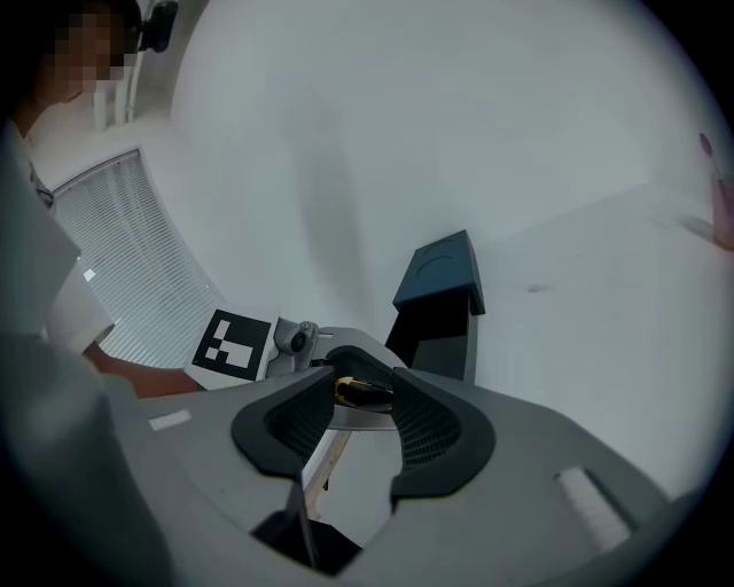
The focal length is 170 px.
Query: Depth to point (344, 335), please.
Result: ~16.9 centimeters
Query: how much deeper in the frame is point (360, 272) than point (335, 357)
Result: ~37.2 centimeters
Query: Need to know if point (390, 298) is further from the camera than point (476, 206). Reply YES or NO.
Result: YES
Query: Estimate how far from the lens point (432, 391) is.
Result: ~6.6 centimeters
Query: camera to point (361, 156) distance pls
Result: ~36.4 centimeters
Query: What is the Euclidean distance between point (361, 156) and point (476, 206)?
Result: ~30.3 centimeters
